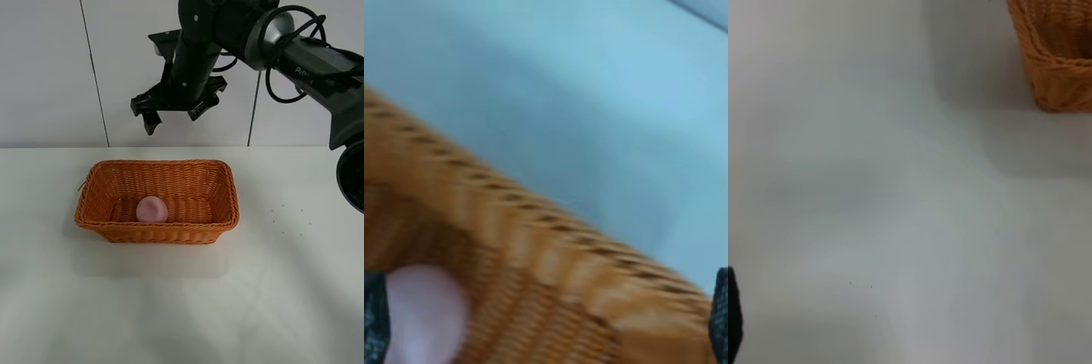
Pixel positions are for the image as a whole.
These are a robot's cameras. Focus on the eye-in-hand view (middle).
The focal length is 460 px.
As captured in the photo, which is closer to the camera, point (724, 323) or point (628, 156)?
point (724, 323)

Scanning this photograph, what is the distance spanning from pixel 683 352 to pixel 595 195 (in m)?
0.118

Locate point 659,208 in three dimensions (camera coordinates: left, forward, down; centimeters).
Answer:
(-8.3, 33.4, 1.9)

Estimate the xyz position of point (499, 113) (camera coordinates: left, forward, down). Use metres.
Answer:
(0.034, 0.336, -0.050)

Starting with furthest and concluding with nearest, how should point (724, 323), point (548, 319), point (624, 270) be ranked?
point (548, 319)
point (624, 270)
point (724, 323)

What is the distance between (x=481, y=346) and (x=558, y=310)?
0.057 meters

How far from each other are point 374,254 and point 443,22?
17.5cm

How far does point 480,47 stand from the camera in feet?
1.115

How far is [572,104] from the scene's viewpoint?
339mm

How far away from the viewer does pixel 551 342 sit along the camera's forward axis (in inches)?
12.32

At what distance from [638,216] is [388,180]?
0.582 ft

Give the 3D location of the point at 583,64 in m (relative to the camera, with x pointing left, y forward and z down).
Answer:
(-0.027, 0.342, -0.087)

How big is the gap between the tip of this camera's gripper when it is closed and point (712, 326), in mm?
45

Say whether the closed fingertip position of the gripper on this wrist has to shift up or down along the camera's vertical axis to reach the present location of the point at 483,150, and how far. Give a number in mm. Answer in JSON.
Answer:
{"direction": "up", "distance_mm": 54}

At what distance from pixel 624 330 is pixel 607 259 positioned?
0.314 feet

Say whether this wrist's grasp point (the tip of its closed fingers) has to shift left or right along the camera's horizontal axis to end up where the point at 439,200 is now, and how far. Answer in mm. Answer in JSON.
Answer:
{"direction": "left", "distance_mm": 70}

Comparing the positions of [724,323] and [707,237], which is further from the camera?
[707,237]

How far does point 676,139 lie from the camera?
1.115 feet

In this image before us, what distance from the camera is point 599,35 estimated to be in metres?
0.346

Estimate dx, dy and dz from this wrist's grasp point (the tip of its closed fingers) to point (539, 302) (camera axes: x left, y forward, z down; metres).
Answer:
(0.006, 0.196, 0.052)

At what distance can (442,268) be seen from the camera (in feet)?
1.029

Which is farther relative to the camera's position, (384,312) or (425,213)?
(425,213)

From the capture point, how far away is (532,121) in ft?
1.103

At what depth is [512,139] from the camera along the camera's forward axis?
1.096 ft

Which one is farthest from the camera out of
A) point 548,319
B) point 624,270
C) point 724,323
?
point 548,319

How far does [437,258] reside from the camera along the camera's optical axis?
1.030ft

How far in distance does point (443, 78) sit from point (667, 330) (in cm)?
22.9
